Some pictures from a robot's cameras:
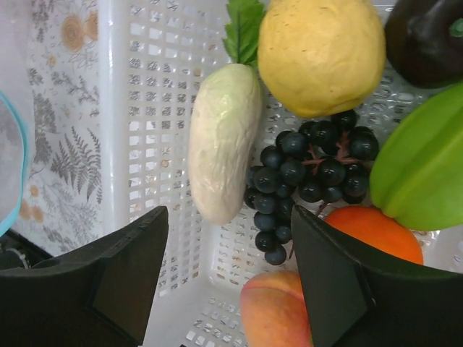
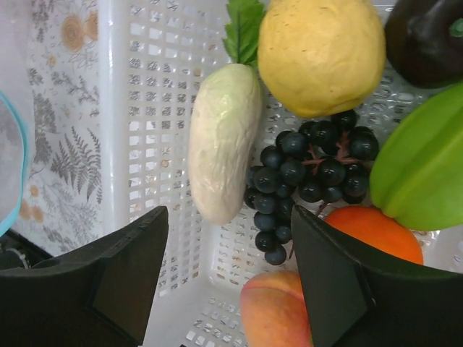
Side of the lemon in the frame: right.
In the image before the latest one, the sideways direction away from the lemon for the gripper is left.
